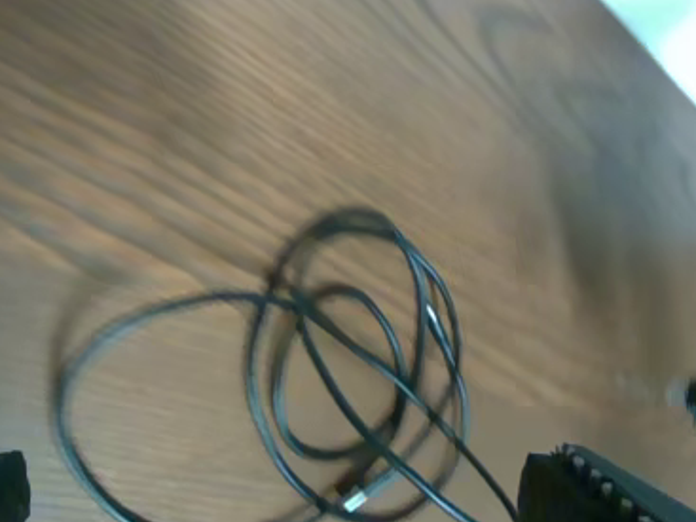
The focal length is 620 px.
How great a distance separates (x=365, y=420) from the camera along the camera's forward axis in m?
0.36

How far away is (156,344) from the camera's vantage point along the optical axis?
0.27m

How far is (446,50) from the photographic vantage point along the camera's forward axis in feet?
1.36

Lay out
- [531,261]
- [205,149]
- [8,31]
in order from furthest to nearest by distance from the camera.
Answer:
[531,261] > [205,149] > [8,31]

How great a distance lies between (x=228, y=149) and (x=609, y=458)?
44.1 centimetres

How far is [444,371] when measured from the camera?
0.41 metres

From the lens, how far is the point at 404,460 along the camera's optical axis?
1.246 ft

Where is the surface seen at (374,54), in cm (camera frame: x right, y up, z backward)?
(1.5, 12.3, -37.0)

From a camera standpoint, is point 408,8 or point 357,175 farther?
point 408,8

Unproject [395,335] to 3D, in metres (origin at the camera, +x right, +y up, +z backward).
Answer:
(0.027, -0.045, -0.378)

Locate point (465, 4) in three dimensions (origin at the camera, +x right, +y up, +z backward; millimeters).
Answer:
(78, 173, -428)

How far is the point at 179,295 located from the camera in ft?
0.92

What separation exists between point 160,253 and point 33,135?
0.07 metres

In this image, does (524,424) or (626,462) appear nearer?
(524,424)

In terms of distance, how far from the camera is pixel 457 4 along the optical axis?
423mm

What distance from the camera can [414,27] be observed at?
15.49 inches

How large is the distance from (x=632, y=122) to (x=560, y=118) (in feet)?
0.40

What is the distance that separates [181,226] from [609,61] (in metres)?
0.44

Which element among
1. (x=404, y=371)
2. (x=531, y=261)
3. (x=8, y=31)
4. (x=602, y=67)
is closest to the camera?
(x=8, y=31)

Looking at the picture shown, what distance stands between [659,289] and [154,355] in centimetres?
51.6

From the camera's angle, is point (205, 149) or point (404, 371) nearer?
point (205, 149)

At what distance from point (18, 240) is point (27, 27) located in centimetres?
8.7

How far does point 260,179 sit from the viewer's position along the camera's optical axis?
1.028ft
